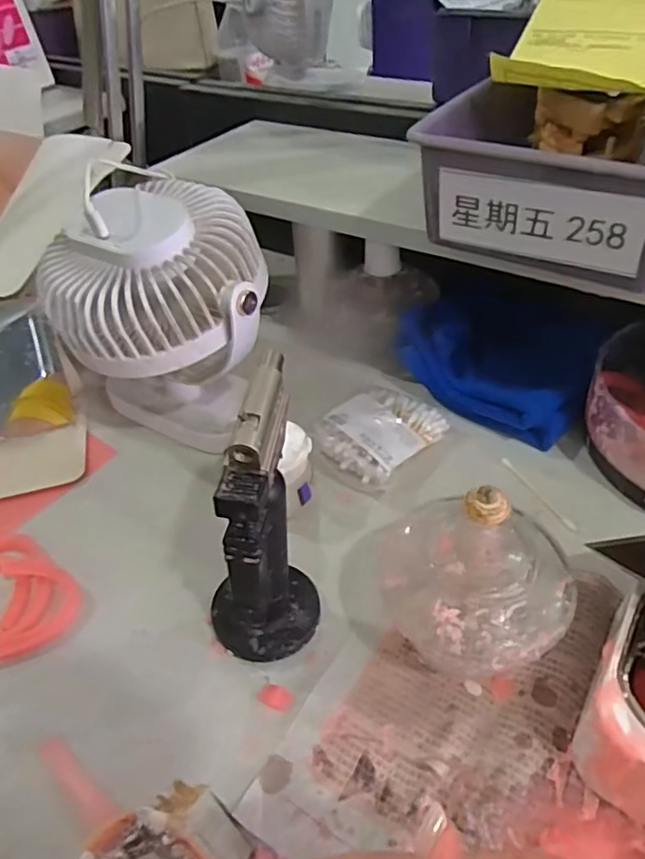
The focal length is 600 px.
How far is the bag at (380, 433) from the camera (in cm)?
42.4
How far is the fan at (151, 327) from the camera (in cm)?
40.8
